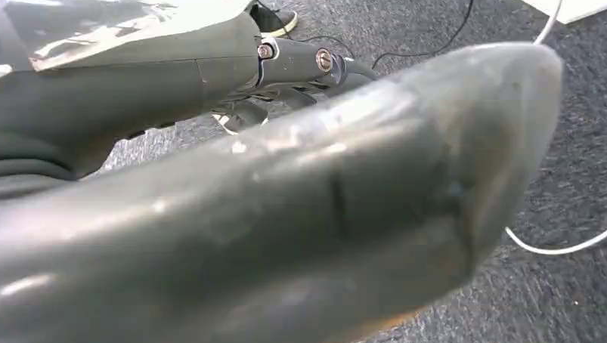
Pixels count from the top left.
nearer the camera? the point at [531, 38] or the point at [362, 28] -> point at [531, 38]
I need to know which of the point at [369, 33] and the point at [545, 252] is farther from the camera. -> point at [369, 33]
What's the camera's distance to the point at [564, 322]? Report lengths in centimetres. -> 48.0
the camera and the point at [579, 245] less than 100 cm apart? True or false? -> True.
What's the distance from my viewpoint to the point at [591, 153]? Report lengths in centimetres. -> 57.9
